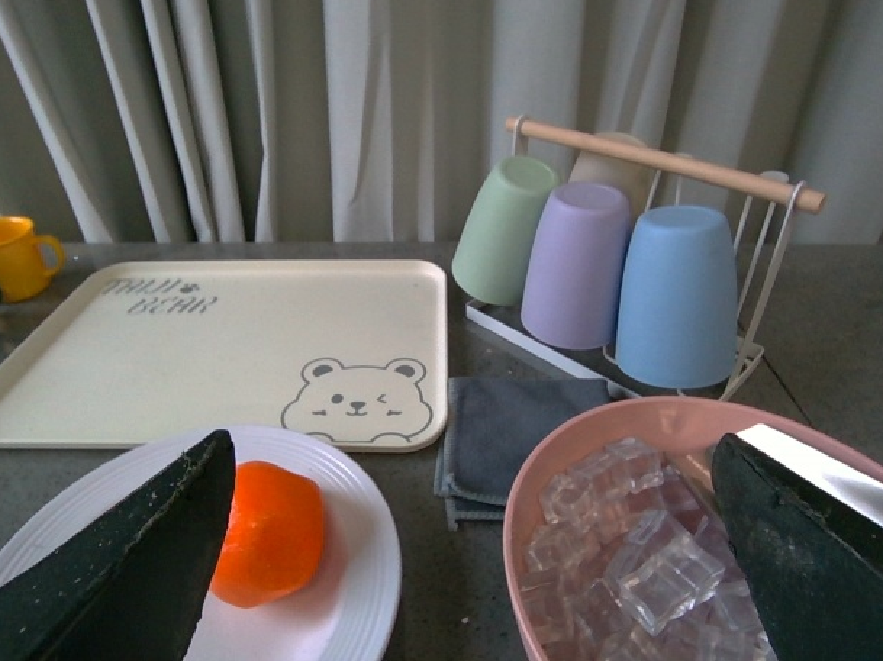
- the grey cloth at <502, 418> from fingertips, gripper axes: 1.8 in to the right, 8.1 in down, 10.1 in forward
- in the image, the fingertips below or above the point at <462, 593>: above
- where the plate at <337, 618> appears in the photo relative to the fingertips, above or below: below
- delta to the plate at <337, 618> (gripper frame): 2.1 in to the left, 8.3 in down, 4.0 in forward
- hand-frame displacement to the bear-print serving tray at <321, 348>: 4.1 in to the left, 8.3 in down, 14.1 in forward
